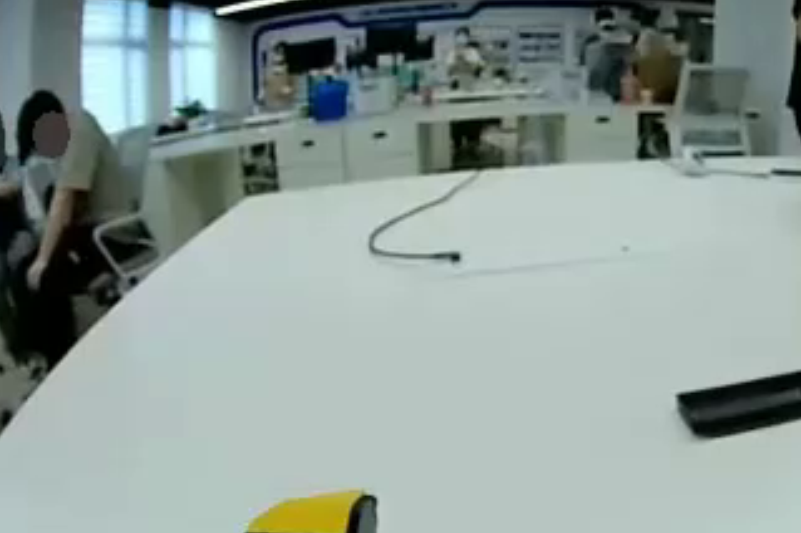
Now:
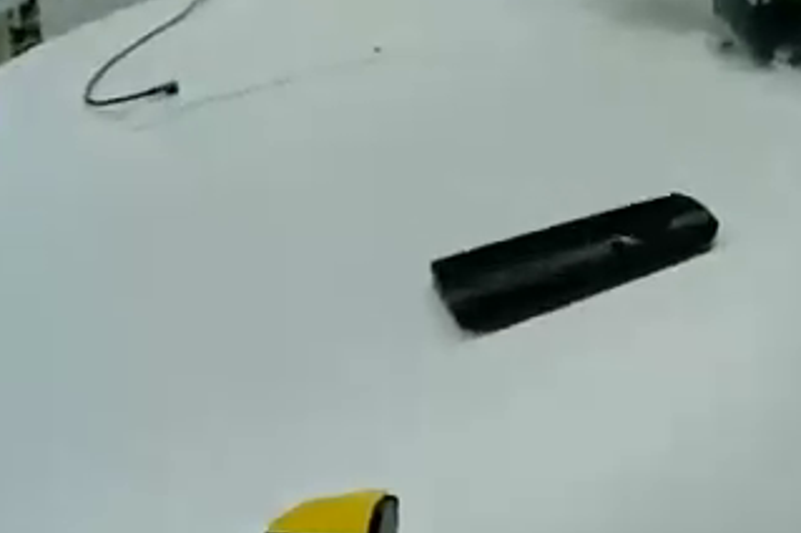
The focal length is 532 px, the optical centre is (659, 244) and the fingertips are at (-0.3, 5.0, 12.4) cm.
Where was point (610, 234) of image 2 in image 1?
out of view
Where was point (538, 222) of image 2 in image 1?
[753, 375]
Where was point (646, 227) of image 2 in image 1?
out of view
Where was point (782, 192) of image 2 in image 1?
out of view
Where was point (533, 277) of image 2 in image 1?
[748, 409]
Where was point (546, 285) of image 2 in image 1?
[757, 414]
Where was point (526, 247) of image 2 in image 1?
[744, 389]
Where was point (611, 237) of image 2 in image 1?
out of view
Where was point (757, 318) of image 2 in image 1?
out of view
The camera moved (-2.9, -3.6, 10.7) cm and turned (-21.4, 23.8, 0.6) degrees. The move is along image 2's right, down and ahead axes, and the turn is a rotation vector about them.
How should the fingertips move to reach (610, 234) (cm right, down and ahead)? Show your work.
In image 1: out of view, so can't triangulate
Depth by eye ≈ 26.1 cm
Right of the camera = (x - centre x) · depth / focal length = (610 - 659) · 26.1 / 532 = -2.4 cm
Down from the camera = (y - centre y) · depth / focal length = (234 - 244) · 26.1 / 532 = -0.5 cm
From the fingertips = (right, down, depth) - fingertips = (-2.4, -0.5, 26.1) - (-0.3, 5.0, 12.4) = (-2.1, -5.5, 13.7) cm
Between the fingers? no
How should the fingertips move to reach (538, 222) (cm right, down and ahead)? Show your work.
In image 1: (753, 375)
Lens distortion: too large to triangulate
Depth by eye ≈ 27.6 cm
Right of the camera = (x - centre x) · depth / focal length = (538 - 659) · 27.6 / 532 = -6.3 cm
Down from the camera = (y - centre y) · depth / focal length = (222 - 244) · 27.6 / 532 = -1.1 cm
From the fingertips = (right, down, depth) - fingertips = (-6.3, -1.1, 27.6) - (-0.3, 5.0, 12.4) = (-6.0, -6.1, 15.2) cm
Between the fingers? no
